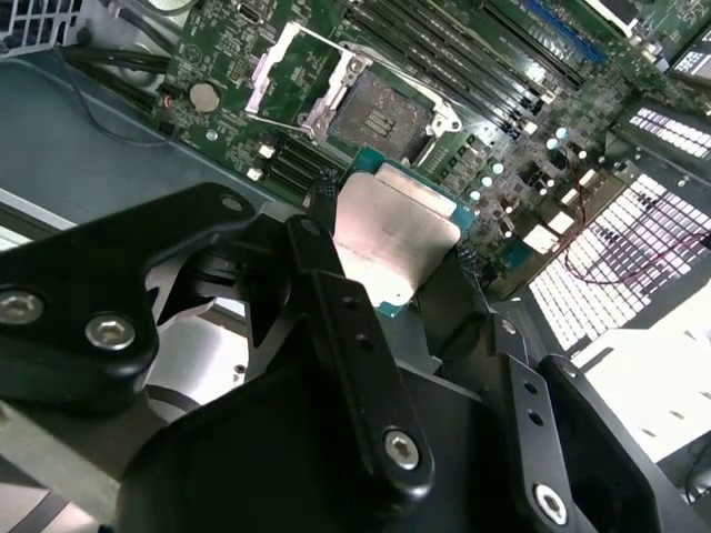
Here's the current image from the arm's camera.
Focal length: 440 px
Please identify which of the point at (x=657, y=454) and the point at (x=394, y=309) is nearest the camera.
point at (x=394, y=309)
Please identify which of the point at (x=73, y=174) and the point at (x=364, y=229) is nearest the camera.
point at (x=364, y=229)
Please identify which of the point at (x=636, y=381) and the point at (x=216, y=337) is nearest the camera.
point at (x=216, y=337)
